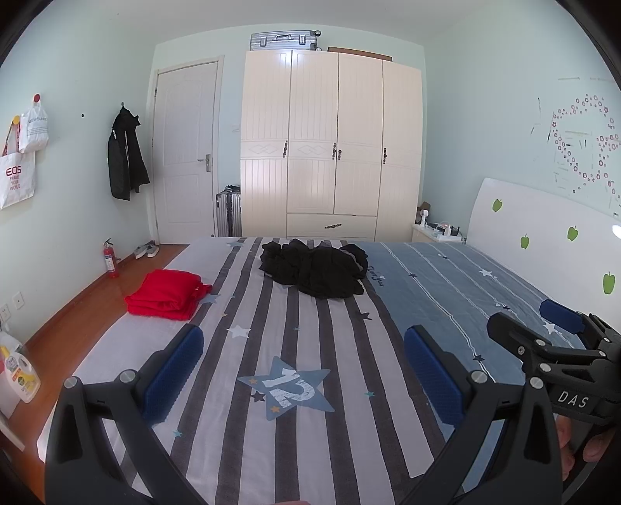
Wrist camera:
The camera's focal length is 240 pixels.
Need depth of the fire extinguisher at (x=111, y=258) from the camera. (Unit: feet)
5.5
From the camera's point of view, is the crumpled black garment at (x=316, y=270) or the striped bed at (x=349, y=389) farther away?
crumpled black garment
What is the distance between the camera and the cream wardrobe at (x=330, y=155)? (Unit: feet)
6.0
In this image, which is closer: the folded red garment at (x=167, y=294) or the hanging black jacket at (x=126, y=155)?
folded red garment
